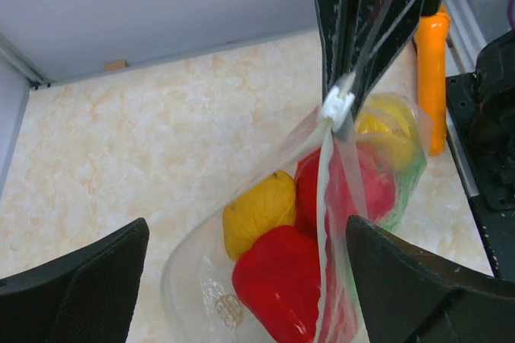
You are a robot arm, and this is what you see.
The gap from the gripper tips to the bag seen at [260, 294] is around nine centimetres.
